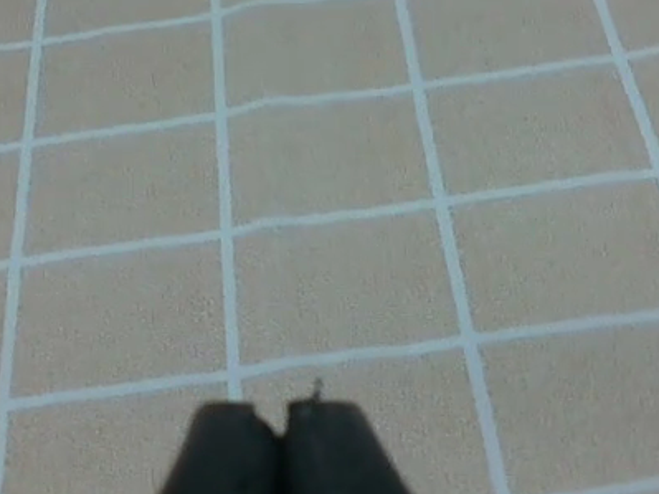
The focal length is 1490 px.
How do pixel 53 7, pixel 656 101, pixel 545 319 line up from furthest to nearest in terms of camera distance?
pixel 53 7, pixel 656 101, pixel 545 319

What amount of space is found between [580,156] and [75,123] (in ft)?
0.39

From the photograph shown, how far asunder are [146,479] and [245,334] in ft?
0.12

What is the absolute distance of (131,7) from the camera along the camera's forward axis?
386 mm

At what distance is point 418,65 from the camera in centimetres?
35.7

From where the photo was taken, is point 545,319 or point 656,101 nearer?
point 545,319

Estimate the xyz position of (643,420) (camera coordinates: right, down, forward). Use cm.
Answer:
(5.8, 3.2, 28.3)

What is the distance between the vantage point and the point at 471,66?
35.5cm

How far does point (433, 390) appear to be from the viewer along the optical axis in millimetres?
293

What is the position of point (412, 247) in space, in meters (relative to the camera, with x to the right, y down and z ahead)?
(0.017, 0.000, 0.318)

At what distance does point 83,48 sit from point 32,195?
0.170 feet

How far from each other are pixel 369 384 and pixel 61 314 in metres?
0.07

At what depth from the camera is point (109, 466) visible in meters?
0.29

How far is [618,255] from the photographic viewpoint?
31.0 cm

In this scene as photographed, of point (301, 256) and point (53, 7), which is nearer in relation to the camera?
point (301, 256)

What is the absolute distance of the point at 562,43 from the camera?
0.36m

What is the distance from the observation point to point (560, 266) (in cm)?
31.0

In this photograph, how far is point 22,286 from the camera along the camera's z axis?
0.32 metres

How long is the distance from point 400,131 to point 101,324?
3.25 inches

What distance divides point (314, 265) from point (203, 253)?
2.5cm

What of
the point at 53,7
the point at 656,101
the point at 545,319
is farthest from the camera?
the point at 53,7

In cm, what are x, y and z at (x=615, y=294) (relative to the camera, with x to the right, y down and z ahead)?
(5.7, 0.9, 30.4)
